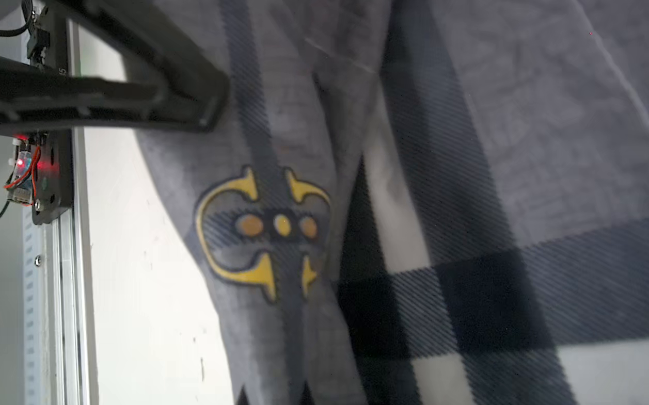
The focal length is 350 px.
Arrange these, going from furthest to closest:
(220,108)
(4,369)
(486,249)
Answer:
(4,369), (486,249), (220,108)

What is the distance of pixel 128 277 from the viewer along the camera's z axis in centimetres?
20.2

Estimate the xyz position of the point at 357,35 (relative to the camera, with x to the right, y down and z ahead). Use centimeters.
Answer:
(1.0, -5.2, 11.7)

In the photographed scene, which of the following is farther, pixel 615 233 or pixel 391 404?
pixel 391 404

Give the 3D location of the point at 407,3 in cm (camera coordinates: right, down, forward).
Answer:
(2.6, -6.2, 12.0)

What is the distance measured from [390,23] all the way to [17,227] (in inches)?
15.85

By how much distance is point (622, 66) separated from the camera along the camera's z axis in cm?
9.4

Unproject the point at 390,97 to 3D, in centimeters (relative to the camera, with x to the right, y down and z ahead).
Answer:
(2.1, -3.3, 12.1)

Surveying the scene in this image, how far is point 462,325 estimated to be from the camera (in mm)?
109

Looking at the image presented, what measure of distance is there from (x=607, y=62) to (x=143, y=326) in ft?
0.72

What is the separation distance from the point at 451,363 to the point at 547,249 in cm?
3.9

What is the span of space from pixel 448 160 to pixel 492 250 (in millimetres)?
26

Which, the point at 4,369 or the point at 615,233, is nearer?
the point at 615,233

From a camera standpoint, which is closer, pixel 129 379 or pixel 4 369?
pixel 129 379

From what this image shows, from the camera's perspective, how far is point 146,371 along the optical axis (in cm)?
18.7

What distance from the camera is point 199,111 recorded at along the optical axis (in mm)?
83

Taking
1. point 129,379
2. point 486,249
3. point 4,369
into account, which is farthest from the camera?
point 4,369

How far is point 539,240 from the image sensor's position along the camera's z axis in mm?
101

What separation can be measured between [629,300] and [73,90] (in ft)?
0.45

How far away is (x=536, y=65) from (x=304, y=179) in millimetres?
67

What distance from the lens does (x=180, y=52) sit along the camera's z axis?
73mm

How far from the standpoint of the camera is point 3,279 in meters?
0.33

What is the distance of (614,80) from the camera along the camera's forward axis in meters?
0.10
